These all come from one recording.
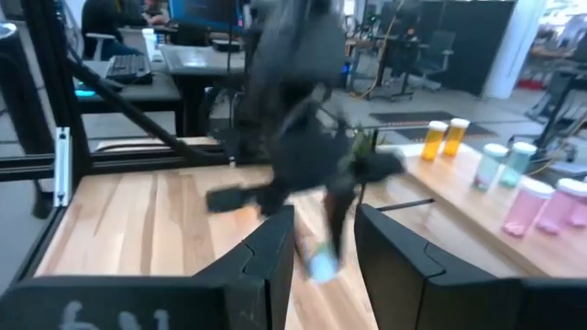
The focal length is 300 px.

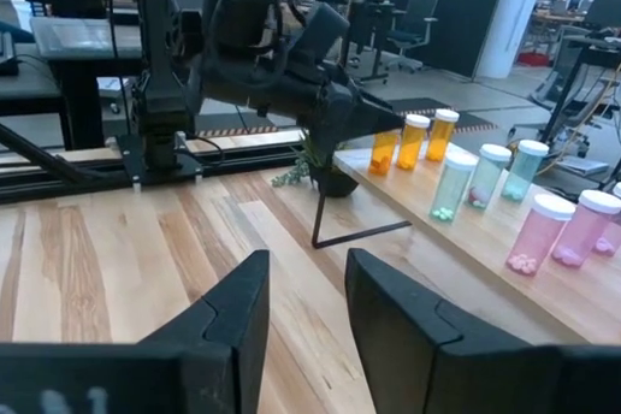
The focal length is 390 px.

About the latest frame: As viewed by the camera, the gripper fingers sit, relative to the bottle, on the left.
